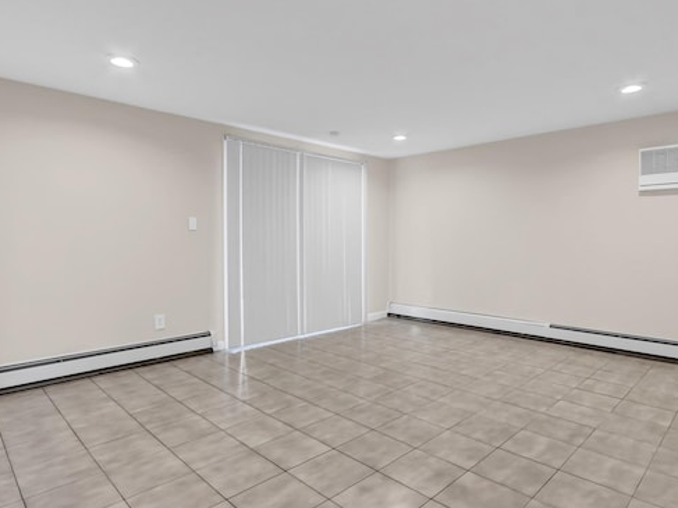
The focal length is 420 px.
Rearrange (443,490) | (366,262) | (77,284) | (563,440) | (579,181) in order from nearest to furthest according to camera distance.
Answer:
(443,490), (563,440), (77,284), (579,181), (366,262)

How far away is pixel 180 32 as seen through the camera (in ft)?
8.39

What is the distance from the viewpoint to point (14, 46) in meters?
2.82

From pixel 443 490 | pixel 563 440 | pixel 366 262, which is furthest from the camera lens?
pixel 366 262

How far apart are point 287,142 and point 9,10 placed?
307cm

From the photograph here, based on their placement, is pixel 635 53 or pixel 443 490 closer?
pixel 443 490

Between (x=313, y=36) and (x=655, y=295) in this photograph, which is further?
(x=655, y=295)

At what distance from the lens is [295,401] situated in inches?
129

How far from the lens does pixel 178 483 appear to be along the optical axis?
2226 millimetres

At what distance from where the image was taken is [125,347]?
412 cm

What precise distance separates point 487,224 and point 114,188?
4322 millimetres

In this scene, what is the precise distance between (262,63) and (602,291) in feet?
13.6

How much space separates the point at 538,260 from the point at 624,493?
333 cm

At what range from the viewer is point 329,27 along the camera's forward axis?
2.43m

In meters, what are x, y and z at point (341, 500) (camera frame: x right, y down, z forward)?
(0.02, 1.16, 2.04)

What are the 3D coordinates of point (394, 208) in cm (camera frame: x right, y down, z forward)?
(90, -74, 663)

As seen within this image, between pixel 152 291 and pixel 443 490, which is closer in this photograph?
pixel 443 490

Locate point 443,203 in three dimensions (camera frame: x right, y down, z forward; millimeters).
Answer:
(1521, -733, 5949)

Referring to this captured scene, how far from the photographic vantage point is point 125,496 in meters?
2.14

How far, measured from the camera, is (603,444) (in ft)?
8.13

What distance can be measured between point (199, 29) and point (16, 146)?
80.6 inches

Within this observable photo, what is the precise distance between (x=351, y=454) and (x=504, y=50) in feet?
8.90

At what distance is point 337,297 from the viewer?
5.92 m
